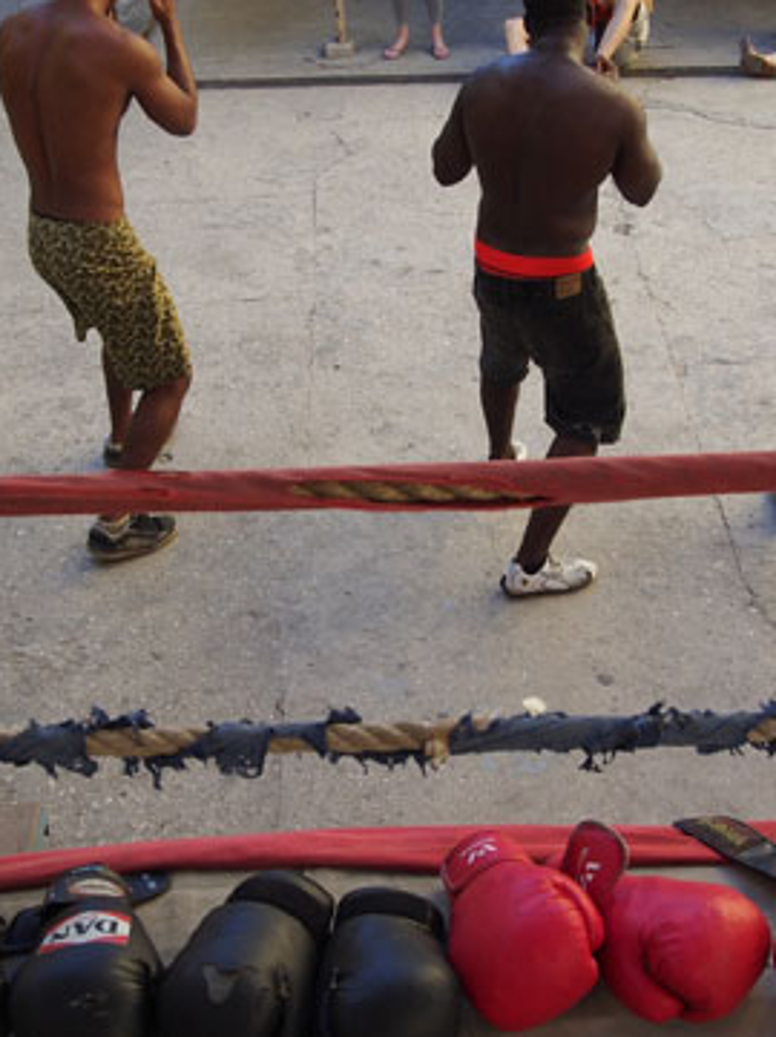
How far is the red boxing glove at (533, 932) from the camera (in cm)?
207.2
